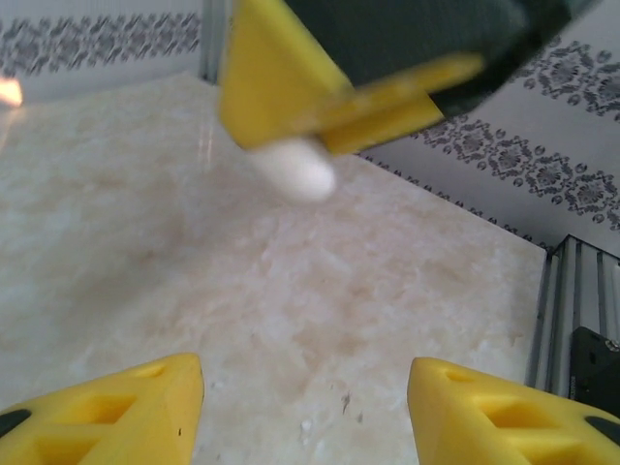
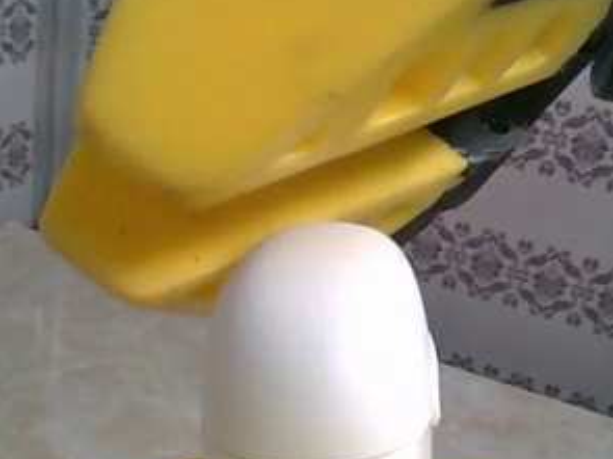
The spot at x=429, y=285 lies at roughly 79.5 cm from the camera.
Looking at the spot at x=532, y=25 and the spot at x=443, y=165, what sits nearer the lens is the spot at x=532, y=25.
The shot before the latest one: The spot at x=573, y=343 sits 40.4 cm from the camera.
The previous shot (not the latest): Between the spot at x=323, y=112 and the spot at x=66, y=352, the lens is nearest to the spot at x=323, y=112.
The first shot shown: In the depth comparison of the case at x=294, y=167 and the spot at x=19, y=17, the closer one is the case at x=294, y=167.
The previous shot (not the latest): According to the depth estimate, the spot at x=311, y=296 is 37.9 cm from the camera.
